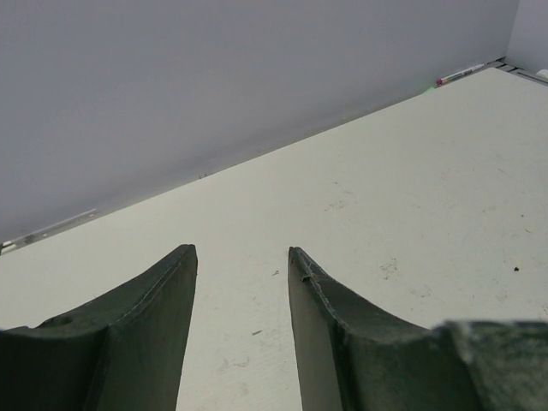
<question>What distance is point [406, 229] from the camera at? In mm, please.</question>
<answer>~544 mm.</answer>
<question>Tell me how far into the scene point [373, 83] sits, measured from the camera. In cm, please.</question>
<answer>~80.7 cm.</answer>
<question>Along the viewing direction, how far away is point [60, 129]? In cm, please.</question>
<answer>~60.5 cm.</answer>
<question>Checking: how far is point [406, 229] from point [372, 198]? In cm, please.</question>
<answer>~8.3 cm.</answer>
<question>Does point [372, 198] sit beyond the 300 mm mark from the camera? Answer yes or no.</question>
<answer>Yes.</answer>
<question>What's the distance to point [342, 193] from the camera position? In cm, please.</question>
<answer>~62.3 cm.</answer>
